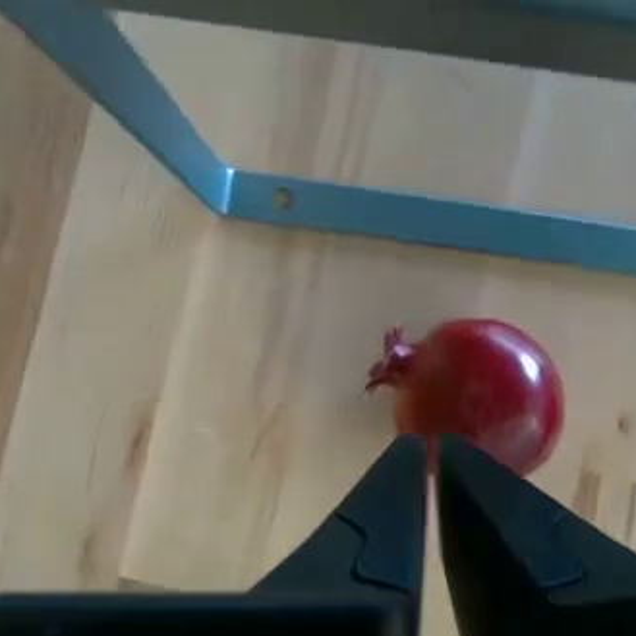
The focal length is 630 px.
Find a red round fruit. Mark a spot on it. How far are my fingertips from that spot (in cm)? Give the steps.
Where the fingertips would meet: at (438, 455), depth ≈ 10.9 cm
Red round fruit: at (474, 379), depth ≈ 15.9 cm
Ahead = object depth - fingertip depth = 15.9 - 10.9 = 5.0 cm
Right of the fingertips ≈ 1.4 cm
Down from the fingertips ≈ -1.1 cm
Distance = √(ahead² + right² + down²) = √(5.0² + 1.4² + (-1.1)²) = 5.3 cm
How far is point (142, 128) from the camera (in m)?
0.134
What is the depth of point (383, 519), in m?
0.072
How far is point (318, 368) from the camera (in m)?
0.198
